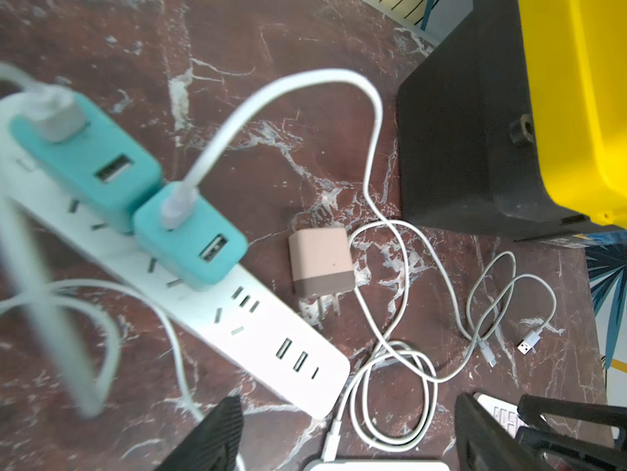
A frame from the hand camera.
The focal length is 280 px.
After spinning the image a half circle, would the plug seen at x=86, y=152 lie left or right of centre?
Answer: Right.
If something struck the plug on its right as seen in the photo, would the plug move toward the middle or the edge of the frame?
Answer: The edge.
